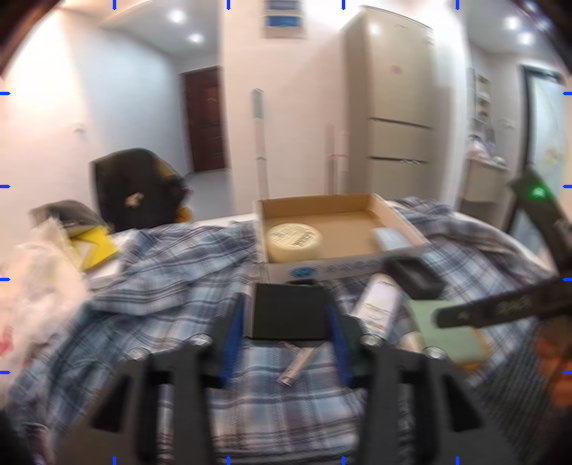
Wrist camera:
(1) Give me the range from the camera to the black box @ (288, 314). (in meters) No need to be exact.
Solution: 0.10 m
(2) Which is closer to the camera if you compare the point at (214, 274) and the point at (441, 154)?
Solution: The point at (214, 274)
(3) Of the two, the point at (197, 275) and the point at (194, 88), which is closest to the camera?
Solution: The point at (197, 275)
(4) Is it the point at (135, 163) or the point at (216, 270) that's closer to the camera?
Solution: The point at (216, 270)
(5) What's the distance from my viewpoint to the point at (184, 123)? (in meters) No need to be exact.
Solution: 3.50 m
